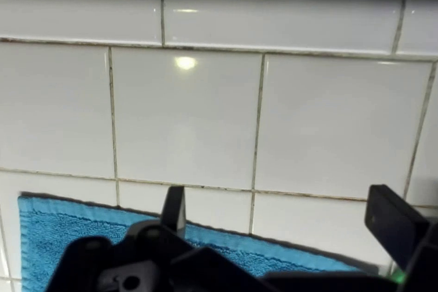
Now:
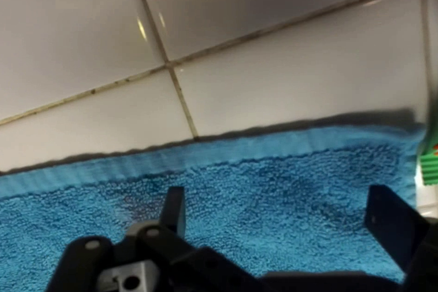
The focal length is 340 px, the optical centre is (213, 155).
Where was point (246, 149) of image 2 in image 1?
[277, 252]
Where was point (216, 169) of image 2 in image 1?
[255, 257]
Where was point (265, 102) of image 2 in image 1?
[299, 231]
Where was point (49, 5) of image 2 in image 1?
[202, 137]
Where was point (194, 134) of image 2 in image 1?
[249, 232]
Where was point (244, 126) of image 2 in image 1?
[280, 239]
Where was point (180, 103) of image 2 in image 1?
[250, 212]
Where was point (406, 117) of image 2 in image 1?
[375, 269]
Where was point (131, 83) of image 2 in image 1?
[227, 191]
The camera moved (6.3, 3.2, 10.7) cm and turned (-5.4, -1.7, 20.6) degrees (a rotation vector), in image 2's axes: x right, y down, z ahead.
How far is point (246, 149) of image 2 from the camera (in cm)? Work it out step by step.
Match in image 1: (277, 252)
Lens distortion: small
Corrected for the turn = (277, 252) rotated by (5.4, 1.7, -20.6) degrees = (310, 189)
Shift in x = 310 − 246 = 64 px
Pixels from centre = 310 − 213 = 97 px
Depth = (focal length × move right − pixels from centre × move ahead) / shift = (340 × 6.3 − 97 × 10.7) / 64 = (2142 − 1037.9) / 64 = 1104.1 / 64 = 17.3 cm
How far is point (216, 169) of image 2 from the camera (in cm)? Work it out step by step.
Match in image 1: (255, 257)
Lens distortion: small
Corrected for the turn = (255, 257) rotated by (5.4, 1.7, -20.6) degrees = (291, 202)
Shift in x = 291 − 216 = 75 px
Pixels from centre = 291 − 213 = 78 px
Depth = (focal length × move right − pixels from centre × move ahead) / shift = (340 × 6.3 − 78 × 10.7) / 75 = (2142 − 834.6) / 75 = 1307.4 / 75 = 17.4 cm
